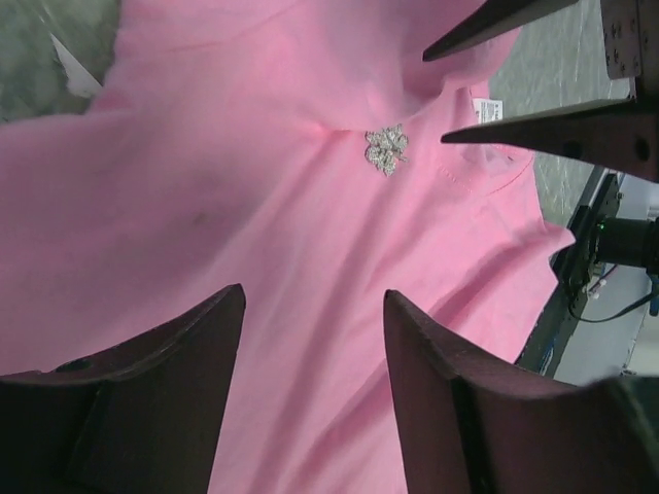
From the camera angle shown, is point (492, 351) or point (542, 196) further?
point (542, 196)

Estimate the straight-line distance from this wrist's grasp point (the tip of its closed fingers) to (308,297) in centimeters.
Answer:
8.1

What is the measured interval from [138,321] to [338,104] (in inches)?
5.55

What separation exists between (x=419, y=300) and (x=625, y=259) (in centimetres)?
38.2

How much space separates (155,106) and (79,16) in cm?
3.7

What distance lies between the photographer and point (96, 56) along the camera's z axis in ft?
0.47

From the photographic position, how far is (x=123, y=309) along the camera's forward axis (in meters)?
0.16

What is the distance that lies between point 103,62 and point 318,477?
0.25 meters

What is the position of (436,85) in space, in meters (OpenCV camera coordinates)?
(0.065, -0.099, 0.242)

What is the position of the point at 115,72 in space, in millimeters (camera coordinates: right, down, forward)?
(-80, -66, 150)

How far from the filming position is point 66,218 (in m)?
0.15

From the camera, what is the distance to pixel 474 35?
0.17 m

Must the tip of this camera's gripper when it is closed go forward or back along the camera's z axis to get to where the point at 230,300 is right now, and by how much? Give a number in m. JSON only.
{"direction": "back", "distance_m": 0.019}

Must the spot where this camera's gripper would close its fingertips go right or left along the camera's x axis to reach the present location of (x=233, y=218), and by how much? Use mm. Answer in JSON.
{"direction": "left", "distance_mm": 39}

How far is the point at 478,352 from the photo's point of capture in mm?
89

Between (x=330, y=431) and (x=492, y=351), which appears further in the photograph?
(x=492, y=351)

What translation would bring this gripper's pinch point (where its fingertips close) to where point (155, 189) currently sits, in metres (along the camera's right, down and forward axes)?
(-0.065, -0.042, 0.016)

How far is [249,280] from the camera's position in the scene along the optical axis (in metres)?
0.20

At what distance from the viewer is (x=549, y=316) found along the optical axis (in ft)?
1.60

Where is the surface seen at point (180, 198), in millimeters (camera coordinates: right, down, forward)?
(-63, -22, 173)

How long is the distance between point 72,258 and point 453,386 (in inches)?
5.66

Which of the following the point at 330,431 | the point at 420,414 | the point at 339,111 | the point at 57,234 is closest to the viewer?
the point at 420,414

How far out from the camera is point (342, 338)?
0.25 m

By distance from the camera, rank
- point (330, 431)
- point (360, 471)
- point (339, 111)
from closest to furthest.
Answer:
point (339, 111), point (330, 431), point (360, 471)

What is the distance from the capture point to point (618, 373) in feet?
2.71

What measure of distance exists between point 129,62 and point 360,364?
8.37 inches

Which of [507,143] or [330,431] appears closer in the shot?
[507,143]
